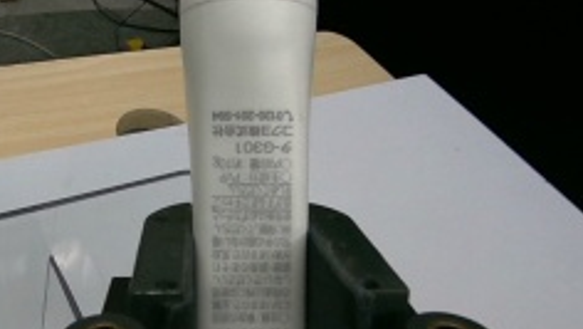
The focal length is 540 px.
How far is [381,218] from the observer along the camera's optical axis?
1.066 feet

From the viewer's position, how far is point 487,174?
1.315ft

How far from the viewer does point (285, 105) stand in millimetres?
85

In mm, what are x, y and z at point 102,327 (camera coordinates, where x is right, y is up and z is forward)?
(-24, -21, 66)

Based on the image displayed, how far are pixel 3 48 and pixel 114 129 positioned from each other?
3.939 feet

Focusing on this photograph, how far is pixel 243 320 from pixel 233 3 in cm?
5.0

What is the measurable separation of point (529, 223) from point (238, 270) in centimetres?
33.5

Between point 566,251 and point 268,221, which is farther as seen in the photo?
point 566,251

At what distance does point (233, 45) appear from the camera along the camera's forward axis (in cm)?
8.5

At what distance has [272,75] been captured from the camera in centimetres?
8.5

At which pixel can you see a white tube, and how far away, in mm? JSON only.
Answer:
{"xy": [250, 162], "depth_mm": 82}

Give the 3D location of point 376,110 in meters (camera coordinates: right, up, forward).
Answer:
(0.060, 0.038, 0.410)

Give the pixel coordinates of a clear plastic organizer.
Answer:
(48, 285)

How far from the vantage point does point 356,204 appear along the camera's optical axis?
32.6 centimetres

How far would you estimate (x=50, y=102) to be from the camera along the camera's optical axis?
0.318m

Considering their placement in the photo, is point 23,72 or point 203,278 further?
point 23,72

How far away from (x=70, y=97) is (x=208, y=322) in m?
0.285

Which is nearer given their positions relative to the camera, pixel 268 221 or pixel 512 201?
pixel 268 221

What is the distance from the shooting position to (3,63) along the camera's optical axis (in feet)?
4.167
